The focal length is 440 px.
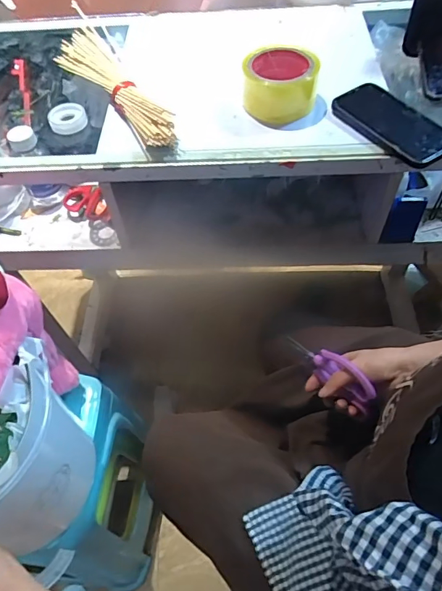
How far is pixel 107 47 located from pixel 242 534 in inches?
28.55

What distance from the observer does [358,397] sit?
1.763 ft

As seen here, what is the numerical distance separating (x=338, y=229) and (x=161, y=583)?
32.22 inches

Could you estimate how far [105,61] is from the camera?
25.56 inches

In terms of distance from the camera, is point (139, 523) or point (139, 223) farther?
point (139, 523)

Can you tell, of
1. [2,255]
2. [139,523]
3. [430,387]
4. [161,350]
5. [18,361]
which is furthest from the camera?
[161,350]

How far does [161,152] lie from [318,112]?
0.219 meters

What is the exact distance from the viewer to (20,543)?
0.565 m

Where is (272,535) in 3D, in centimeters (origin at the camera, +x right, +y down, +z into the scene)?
(5.8, 27.0, 49.7)

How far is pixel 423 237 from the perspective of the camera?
0.674 meters

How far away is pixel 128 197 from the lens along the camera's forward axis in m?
0.689

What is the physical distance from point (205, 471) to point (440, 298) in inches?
41.55

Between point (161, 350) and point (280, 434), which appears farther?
point (161, 350)

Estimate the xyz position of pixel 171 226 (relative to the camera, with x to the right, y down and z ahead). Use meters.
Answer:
(-0.079, -0.111, 0.705)

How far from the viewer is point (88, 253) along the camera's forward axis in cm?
70.4

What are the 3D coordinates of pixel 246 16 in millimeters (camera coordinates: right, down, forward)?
(44, -488, 764)

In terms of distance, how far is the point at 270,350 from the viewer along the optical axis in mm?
687

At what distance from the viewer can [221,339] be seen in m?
1.343

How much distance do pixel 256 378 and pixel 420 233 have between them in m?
0.735

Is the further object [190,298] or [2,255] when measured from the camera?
[190,298]

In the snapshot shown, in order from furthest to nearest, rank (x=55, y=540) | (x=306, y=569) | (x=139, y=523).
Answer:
1. (x=139, y=523)
2. (x=55, y=540)
3. (x=306, y=569)

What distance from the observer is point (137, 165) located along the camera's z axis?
56.1cm

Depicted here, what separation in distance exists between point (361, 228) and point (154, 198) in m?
0.332
